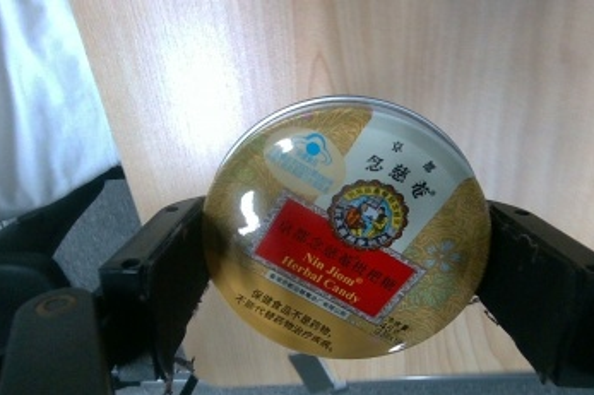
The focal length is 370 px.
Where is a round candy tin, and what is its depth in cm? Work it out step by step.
Pixel: (346, 231)
Opposite edges: (204, 226), (488, 226)
Apparent size = 488 − 204 = 284 px
Actual size ≈ 6.6 cm
Depth = focal length × actual size / apparent size = 370 × 6.6 / 284 = 8.6 cm
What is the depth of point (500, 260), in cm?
8.7
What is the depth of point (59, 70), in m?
0.223
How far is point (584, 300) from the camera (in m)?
0.065
